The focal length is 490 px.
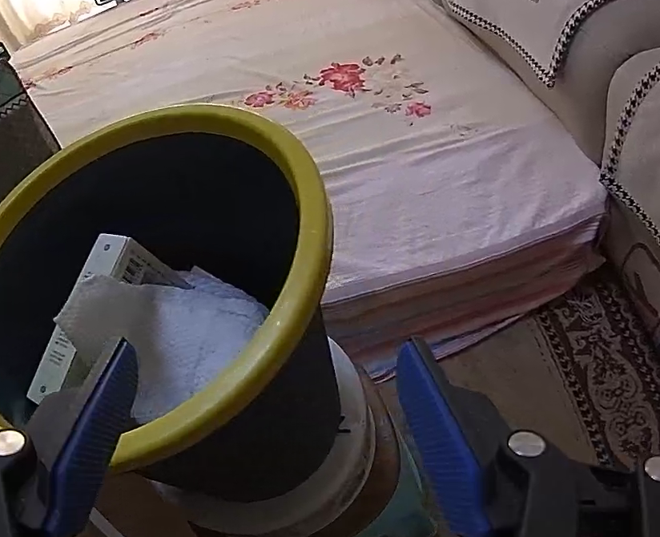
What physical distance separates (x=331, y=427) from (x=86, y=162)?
0.27 metres

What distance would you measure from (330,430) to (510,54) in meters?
0.89

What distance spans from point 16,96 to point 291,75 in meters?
0.82

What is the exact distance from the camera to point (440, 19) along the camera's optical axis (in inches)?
48.06

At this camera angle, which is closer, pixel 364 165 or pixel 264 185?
pixel 264 185

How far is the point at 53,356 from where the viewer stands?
0.25 m

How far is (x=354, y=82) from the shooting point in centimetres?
110.4

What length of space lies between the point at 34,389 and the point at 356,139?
829 mm

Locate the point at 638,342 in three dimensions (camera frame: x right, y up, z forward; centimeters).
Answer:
(58.8, -15.0, 79.4)

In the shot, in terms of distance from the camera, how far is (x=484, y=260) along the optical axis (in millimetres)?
759

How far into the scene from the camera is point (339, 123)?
3.331 feet

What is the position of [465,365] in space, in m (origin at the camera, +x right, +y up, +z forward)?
(0.245, -0.175, 0.850)

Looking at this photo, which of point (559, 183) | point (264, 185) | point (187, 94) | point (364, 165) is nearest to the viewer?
point (264, 185)

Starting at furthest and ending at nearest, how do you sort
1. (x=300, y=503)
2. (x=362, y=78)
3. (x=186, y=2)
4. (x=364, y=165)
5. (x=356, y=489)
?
(x=186, y=2) > (x=362, y=78) > (x=364, y=165) > (x=356, y=489) > (x=300, y=503)

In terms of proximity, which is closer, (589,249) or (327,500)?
(327,500)

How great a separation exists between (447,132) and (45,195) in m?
0.80

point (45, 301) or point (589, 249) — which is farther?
point (589, 249)

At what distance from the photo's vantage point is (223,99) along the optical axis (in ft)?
3.83

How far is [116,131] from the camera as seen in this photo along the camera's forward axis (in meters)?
0.29

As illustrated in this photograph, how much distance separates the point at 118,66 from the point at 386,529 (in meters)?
1.59

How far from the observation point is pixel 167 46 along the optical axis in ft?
4.82

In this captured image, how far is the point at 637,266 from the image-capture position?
723 mm

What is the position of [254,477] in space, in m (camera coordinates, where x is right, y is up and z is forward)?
(-0.049, -0.145, 0.318)
